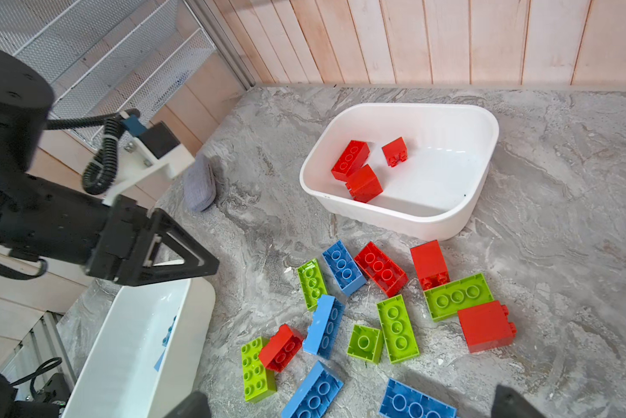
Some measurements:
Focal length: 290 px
Which is farther from the robot gripper's fingertips: the white shallow plastic tub near (424, 205), or the blue brick near (319, 389)? Answer in JSON.

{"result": "white shallow plastic tub"}

Based on this photo, does the end effector appear right of the green brick near (396, 325)? Answer in JSON.

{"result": false}

Vertical direction only, in the image: which way is the green brick near (396, 325) from the blue brick near (319, 389), up or down? Answer in JSON.

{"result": "up"}

Does a 9 centimetres forward stroke of the gripper carry the fingertips past the green brick near (396, 325)? Answer in JSON.

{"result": false}

